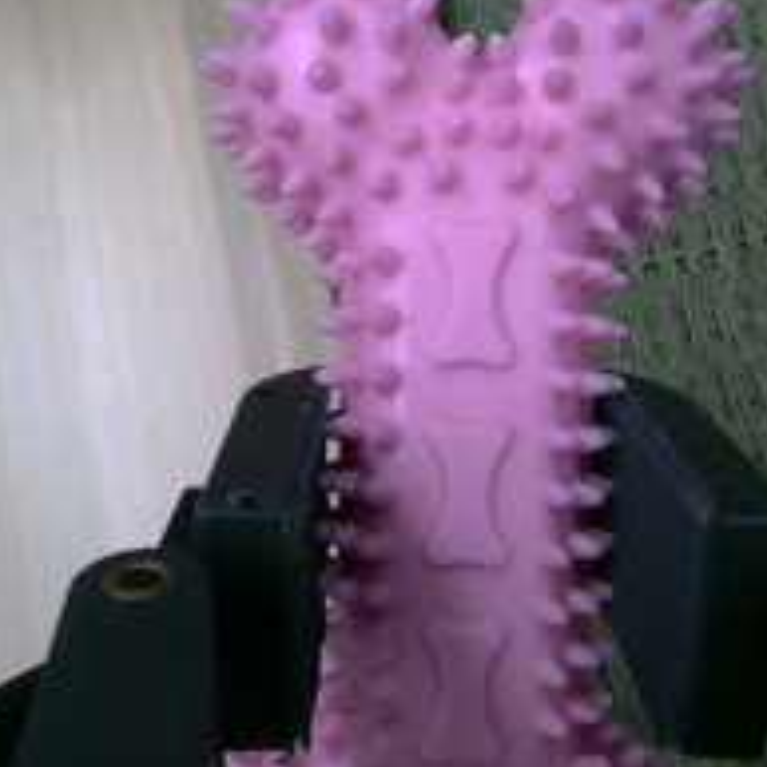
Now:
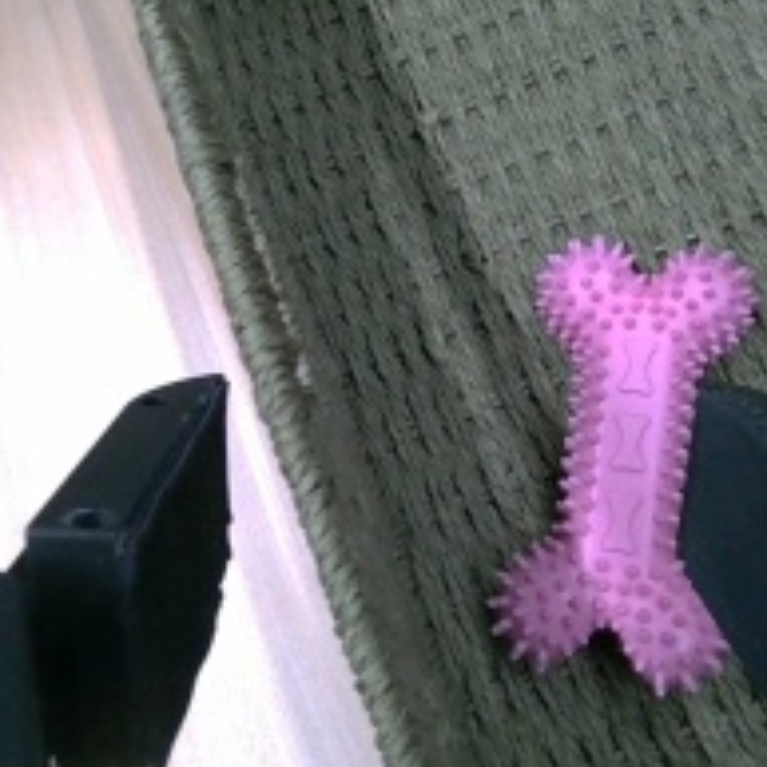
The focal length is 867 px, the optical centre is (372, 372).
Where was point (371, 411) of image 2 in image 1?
hidden
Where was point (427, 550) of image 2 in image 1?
hidden
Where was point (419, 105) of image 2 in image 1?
hidden
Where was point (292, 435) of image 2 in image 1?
moved
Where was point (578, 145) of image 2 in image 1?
hidden
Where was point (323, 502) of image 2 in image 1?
moved
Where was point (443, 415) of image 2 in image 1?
hidden
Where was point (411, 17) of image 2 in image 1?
out of view
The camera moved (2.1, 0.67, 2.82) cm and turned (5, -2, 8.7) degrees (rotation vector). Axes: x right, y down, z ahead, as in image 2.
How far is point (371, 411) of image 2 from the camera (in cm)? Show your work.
Match in image 1: hidden, so can't triangulate
Depth by eye ≈ 26.5 cm
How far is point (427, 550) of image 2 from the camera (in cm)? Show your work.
Match in image 1: hidden, so can't triangulate
Depth by eye ≈ 25.0 cm
